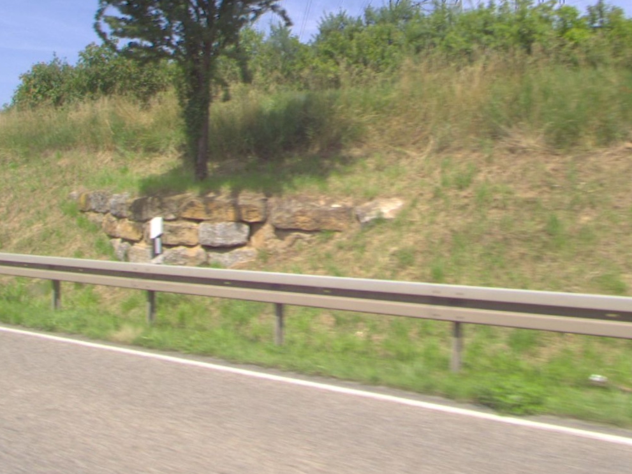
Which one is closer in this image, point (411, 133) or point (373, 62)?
point (411, 133)

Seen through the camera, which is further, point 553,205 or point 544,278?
point 553,205

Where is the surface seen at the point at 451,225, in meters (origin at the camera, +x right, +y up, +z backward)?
(1.96, 0.16, -8.91)

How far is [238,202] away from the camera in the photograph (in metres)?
10.2

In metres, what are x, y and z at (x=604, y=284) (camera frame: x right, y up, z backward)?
(3.28, -0.53, -6.96)

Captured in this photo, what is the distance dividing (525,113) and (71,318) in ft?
24.5

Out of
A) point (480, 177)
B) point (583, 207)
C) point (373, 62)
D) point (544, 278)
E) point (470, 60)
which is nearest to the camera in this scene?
point (544, 278)

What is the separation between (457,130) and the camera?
1085 centimetres

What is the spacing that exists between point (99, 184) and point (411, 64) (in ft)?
22.6

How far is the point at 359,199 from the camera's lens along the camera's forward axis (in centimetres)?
983

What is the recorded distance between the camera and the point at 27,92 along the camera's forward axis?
21.6 metres

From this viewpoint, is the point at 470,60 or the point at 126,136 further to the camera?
the point at 126,136

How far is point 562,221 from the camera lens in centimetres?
813

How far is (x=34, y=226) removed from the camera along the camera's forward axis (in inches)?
540

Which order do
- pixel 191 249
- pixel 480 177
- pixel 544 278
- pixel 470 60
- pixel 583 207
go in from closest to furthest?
pixel 544 278 < pixel 583 207 < pixel 480 177 < pixel 191 249 < pixel 470 60

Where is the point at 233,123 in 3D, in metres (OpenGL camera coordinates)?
(-1.78, 2.37, -13.52)

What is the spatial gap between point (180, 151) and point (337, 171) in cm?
472

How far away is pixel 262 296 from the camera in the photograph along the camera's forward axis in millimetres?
6628

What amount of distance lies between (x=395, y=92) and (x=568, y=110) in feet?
11.9

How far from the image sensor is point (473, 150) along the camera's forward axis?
1034 centimetres

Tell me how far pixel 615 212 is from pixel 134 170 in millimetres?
10275

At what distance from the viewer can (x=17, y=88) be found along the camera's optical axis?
22001mm

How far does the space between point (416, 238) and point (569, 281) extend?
230cm
